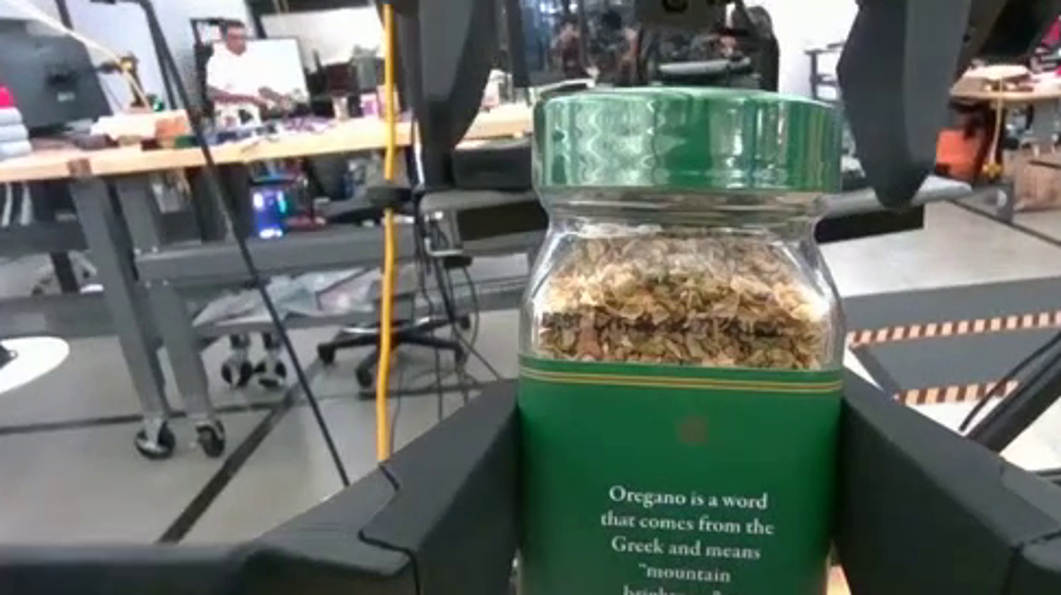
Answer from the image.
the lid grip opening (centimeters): 1.2
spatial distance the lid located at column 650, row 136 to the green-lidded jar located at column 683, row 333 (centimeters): 2.4
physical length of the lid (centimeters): 3.9
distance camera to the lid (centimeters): 8.4
